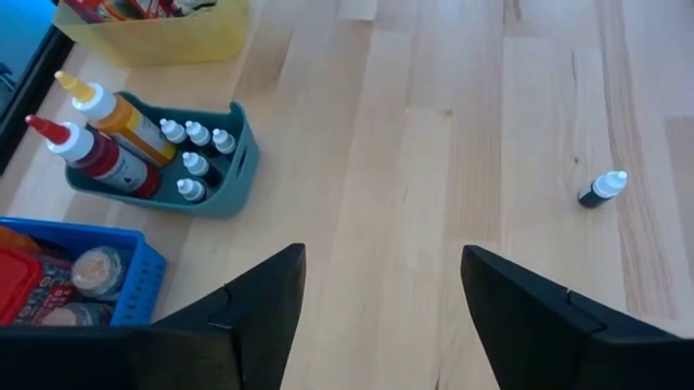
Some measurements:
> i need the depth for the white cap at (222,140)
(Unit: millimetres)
Maybe 315 millimetres.
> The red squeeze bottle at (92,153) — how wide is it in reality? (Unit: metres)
The red squeeze bottle at (92,153): about 0.033 metres.
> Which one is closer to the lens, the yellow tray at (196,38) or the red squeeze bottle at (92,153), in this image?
The red squeeze bottle is closest.
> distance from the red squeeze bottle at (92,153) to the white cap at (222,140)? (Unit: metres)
Roughly 0.100 metres in a straight line.
